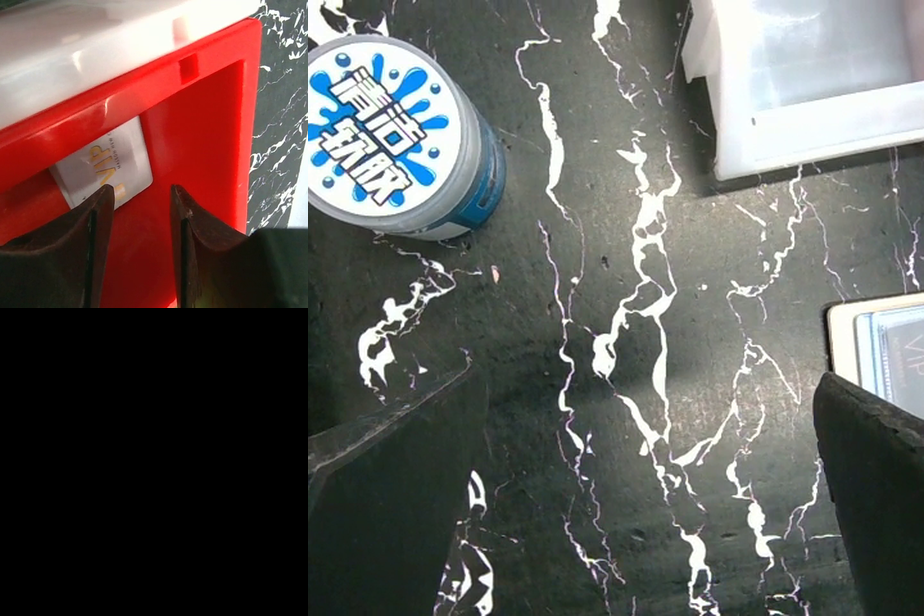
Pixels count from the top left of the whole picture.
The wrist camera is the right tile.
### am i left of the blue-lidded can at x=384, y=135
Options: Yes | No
No

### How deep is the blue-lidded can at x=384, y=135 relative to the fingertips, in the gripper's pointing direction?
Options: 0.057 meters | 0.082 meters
0.082 meters

